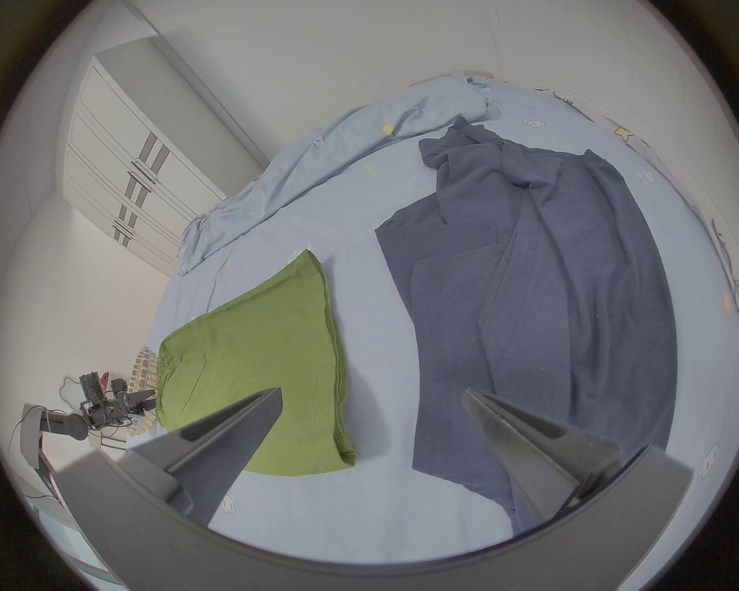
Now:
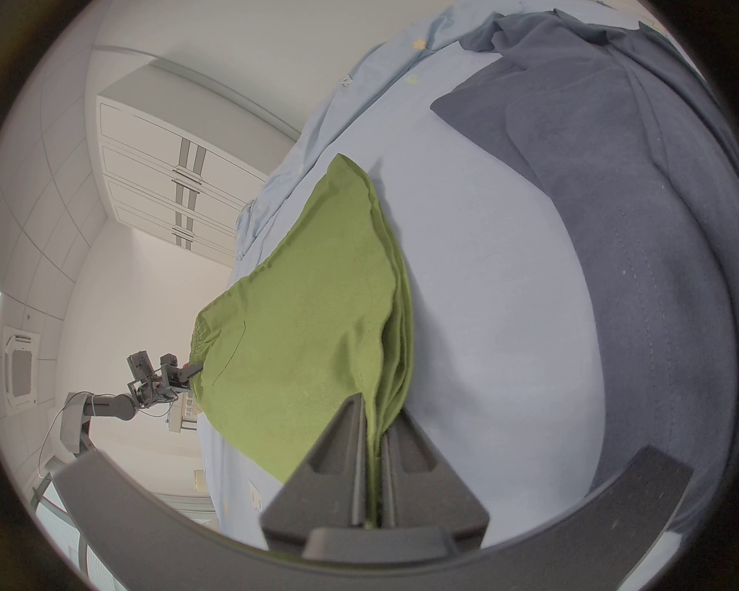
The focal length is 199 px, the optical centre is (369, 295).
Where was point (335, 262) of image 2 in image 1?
[298, 335]
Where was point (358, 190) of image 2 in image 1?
[317, 287]
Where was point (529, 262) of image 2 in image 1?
[398, 364]
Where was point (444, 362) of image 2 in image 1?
[358, 403]
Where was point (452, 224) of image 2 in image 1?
[368, 333]
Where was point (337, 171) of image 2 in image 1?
[304, 264]
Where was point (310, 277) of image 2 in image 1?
[277, 339]
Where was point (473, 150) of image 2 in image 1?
[390, 284]
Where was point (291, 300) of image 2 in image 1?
[260, 352]
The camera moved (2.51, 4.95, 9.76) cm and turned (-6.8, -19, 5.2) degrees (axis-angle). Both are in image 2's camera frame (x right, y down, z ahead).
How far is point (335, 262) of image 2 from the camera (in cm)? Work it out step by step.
Same point in image 1: (298, 335)
Lens distortion: small
Without the rotation = (298, 335) rotated by (6.8, 19, -5.2) degrees = (370, 312)
Parallax in y = 312 - 262 = 50 px
Pixels from centre = 312 - 295 = 17 px
Depth = (focal length * move down - pixels from centre * move ahead) / parallax = (199 * 4.95 - 17 * 9.76) / 50 = (985.05 - 165.92) / 50 = 819.13 / 50 = 16.4 cm
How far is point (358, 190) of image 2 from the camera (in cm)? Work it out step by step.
Same point in image 1: (317, 287)
Lens distortion: too large to triangulate
Depth ≈ 15.4 cm
